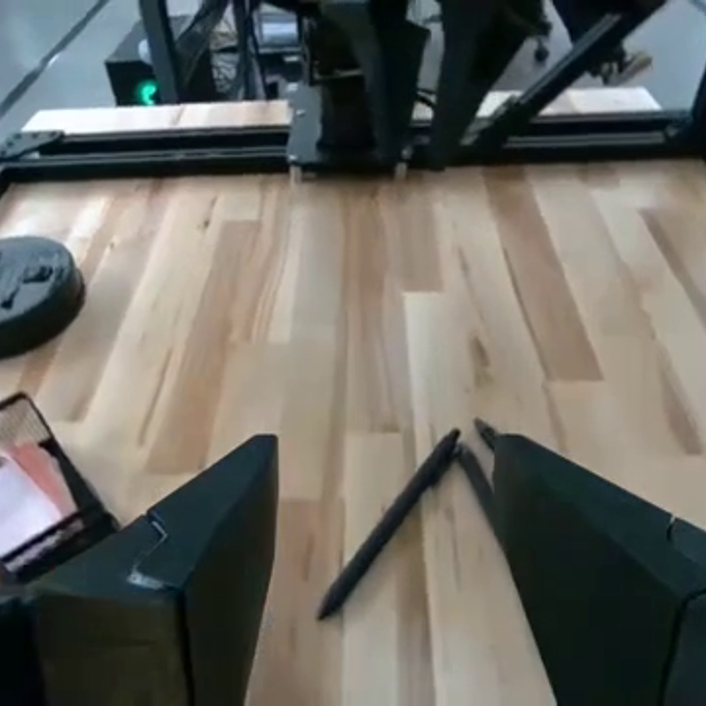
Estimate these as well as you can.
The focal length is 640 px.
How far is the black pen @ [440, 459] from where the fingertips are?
Distance from the fingertips to the black pen @ [440, 459]: 29.0 centimetres.

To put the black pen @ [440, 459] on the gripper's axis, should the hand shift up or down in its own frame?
Move the gripper down.

